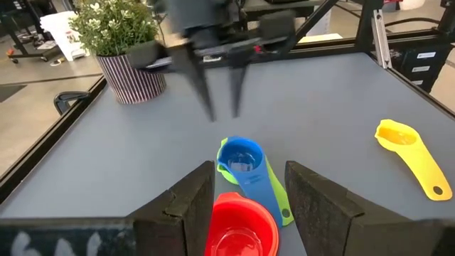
Prompt: Suppose the frame gets spun around a half turn. Would the red cup @ column 244, row 230 then be to the left or right of the yellow handle @ column 399, row 138?
Response: Right.

Prompt: If the yellow handle @ column 399, row 138 and the red cup @ column 244, row 230 were both pushed leftward across the camera's view, which of the yellow handle @ column 399, row 138 or the red cup @ column 244, row 230 would be in the lead?
Response: The red cup.

Prompt: If the photo is rotated 90 degrees clockwise, which ends up farther right: the red cup @ column 244, row 230 or the yellow handle @ column 399, row 138?
Response: The yellow handle.

